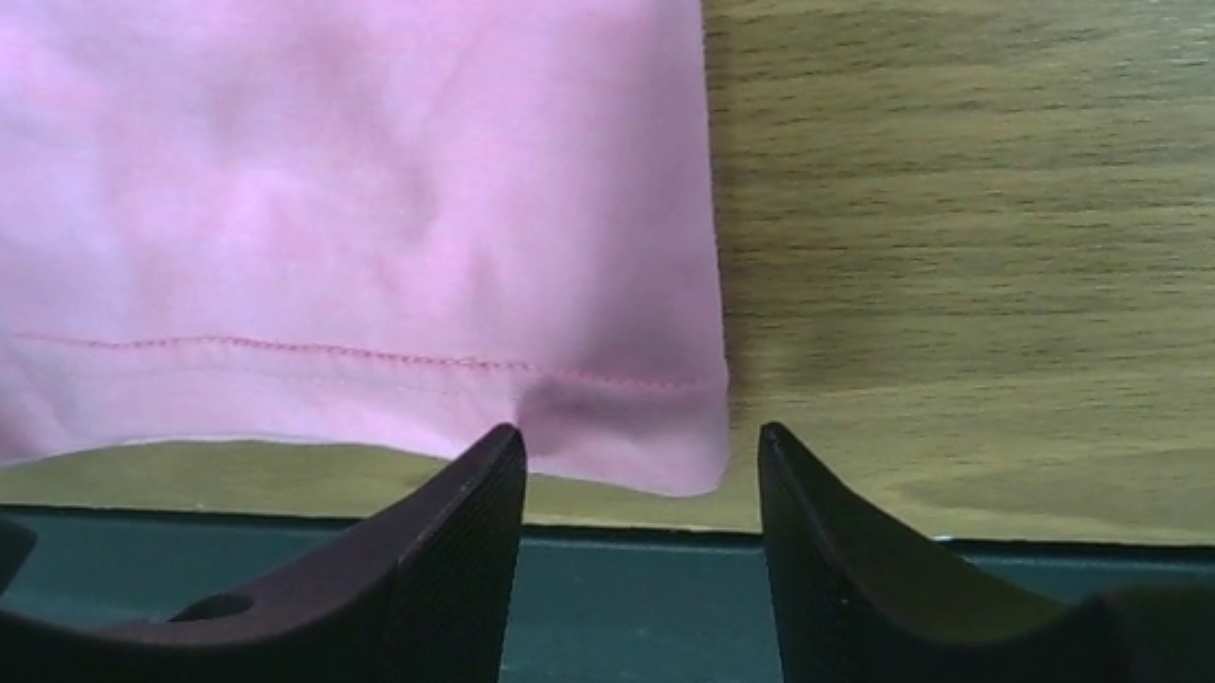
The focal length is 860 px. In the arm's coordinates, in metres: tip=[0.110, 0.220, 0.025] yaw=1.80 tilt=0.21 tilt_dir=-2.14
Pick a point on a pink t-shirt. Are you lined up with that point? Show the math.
Pink t-shirt: at (338, 141)
Spot straight below the gripper: (640, 426)
Error right in the picture ≈ -0.046 m
Error up in the picture ≈ 0.051 m
Picture right, in the arm's axes = (cos(yaw), sin(yaw)) = (cos(1.80), sin(1.80)) = (-0.227, 0.974)
Picture up, in the arm's axes = (-sin(yaw), cos(yaw)) = (-0.974, -0.227)
Move = error right × picture right + error up × picture up = -0.046 × (-0.227, 0.974) + 0.051 × (-0.974, -0.227) = (-0.039, -0.056) m
New position = tip + move = (0.110, 0.220) + (-0.039, -0.056) = (0.071, 0.164) m
Length of the move = √((-0.039)² + (-0.056)²) = 0.068 m
Lined up (within 0.02 m)? 0.068 ≥ 0.02, so no
